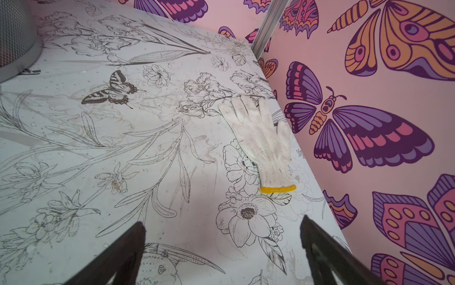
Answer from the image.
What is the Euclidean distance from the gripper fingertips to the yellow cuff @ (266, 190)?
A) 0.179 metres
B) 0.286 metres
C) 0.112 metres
A
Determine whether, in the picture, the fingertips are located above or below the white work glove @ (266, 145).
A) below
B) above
A
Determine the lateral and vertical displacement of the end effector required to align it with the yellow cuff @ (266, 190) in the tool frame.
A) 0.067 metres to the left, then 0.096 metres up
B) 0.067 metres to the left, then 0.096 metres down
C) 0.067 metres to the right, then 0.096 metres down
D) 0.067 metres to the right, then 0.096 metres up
C
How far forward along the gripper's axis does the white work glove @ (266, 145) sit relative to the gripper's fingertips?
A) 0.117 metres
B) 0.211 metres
B
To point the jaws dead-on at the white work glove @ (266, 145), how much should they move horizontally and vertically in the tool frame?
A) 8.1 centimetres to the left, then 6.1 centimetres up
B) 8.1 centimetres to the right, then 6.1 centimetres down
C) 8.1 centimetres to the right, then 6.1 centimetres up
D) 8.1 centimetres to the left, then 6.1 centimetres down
B
